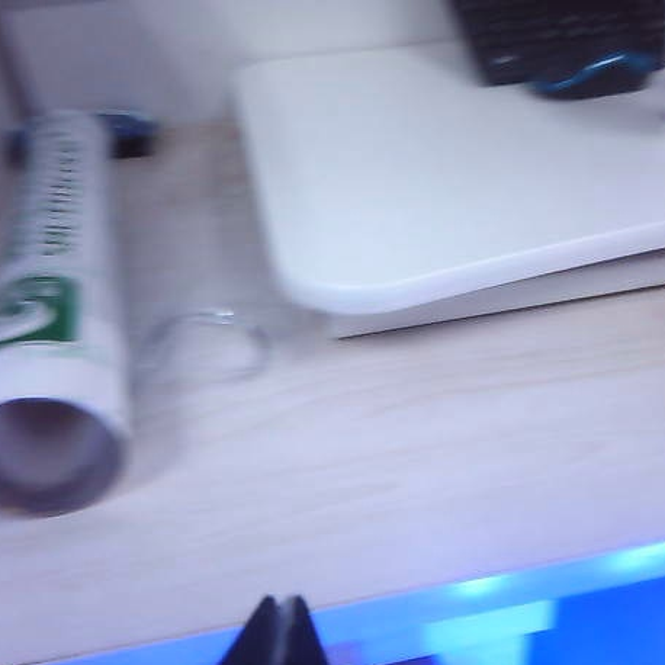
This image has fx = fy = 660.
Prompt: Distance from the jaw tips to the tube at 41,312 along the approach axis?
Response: 0.208 m

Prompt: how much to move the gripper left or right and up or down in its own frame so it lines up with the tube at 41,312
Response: left: 0.135 m / down: 0.053 m

